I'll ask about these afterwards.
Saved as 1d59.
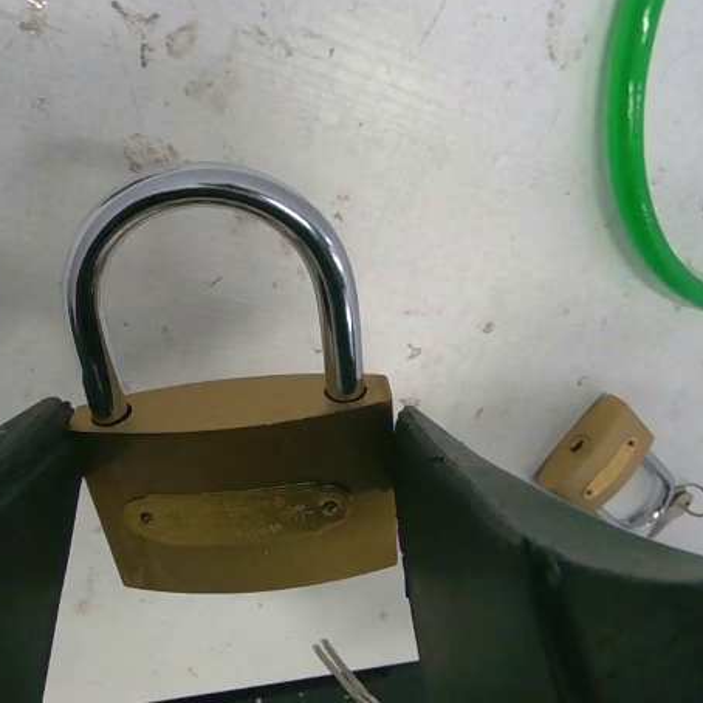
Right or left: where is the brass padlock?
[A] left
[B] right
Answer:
A
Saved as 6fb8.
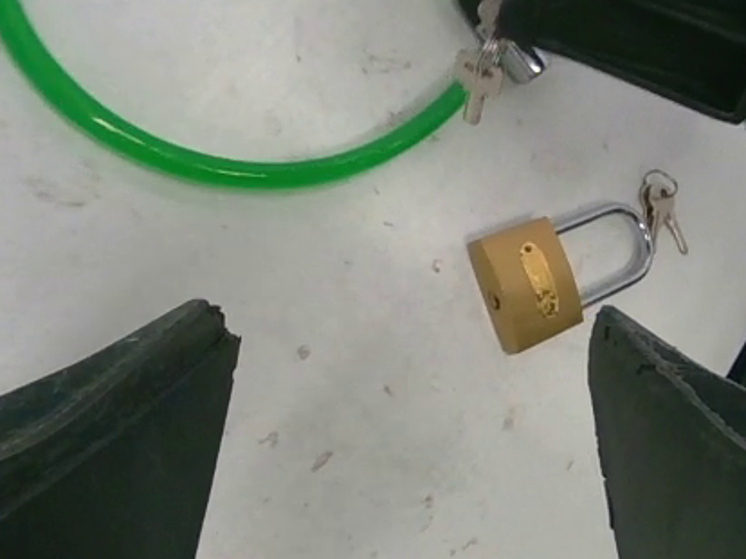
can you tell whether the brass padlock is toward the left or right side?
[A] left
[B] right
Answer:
B
